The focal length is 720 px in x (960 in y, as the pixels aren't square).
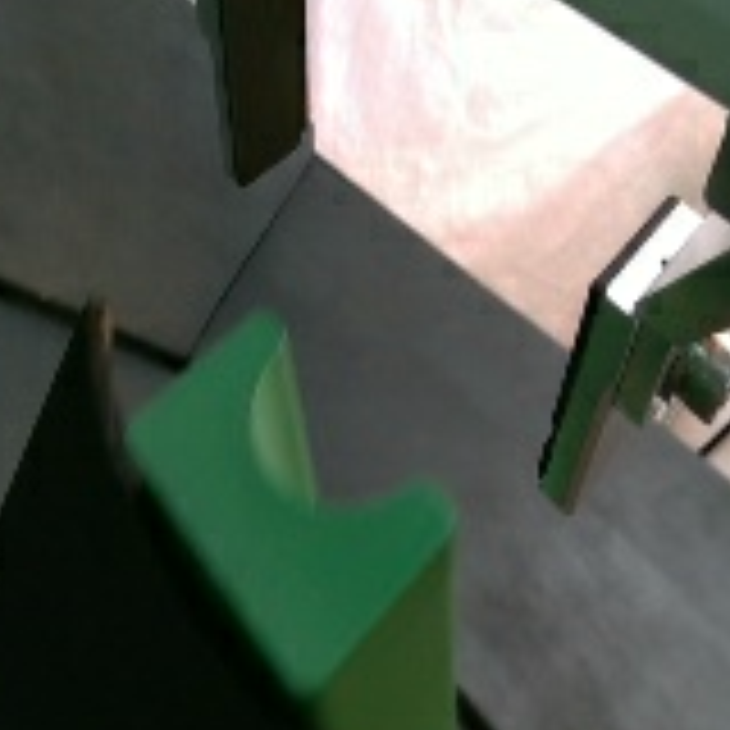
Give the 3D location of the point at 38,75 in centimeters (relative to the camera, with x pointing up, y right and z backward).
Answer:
(11.9, -17.9, -39.6)

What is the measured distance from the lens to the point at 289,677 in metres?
0.11

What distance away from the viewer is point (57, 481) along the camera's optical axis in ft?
0.51

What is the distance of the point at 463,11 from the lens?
70.0 centimetres

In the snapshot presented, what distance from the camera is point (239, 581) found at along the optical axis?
11.9cm

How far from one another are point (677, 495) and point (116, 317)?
0.33m

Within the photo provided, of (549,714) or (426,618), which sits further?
(549,714)

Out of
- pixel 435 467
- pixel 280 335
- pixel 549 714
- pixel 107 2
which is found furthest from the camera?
pixel 107 2

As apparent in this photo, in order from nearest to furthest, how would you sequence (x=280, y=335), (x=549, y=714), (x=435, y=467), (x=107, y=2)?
(x=280, y=335) < (x=549, y=714) < (x=435, y=467) < (x=107, y=2)

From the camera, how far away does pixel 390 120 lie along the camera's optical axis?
70.4 centimetres

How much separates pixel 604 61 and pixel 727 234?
1.827 ft

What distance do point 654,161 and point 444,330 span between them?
207mm

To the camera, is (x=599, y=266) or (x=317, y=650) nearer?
(x=317, y=650)

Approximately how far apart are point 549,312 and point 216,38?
0.47m

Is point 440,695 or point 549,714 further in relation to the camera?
point 549,714

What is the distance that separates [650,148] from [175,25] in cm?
35.7

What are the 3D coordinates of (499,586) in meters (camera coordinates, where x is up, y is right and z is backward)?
(-0.085, 0.069, -0.363)

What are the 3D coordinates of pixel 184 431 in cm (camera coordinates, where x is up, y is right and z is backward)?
(-1.0, -3.5, -13.8)

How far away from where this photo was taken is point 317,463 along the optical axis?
0.41m

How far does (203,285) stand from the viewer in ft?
1.58

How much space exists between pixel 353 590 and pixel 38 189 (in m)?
0.34

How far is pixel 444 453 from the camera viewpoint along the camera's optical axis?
0.42 metres

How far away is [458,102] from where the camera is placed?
67.1 centimetres
